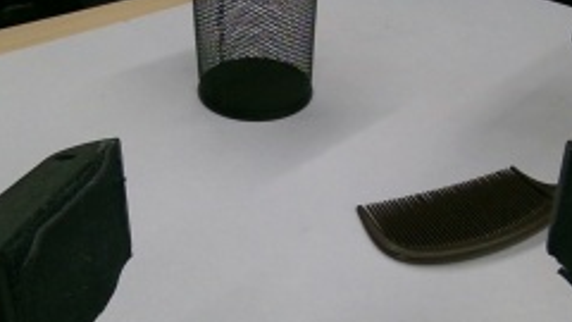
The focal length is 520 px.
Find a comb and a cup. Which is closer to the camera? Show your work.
Comb: pixel (454, 223), depth ~ 28.0 cm
Cup: pixel (241, 91), depth ~ 34.1 cm
Comparison: 28.0 < 34.1
Closer to the camera: comb
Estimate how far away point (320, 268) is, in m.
0.254
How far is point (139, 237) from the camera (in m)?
0.263
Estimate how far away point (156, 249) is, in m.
0.257
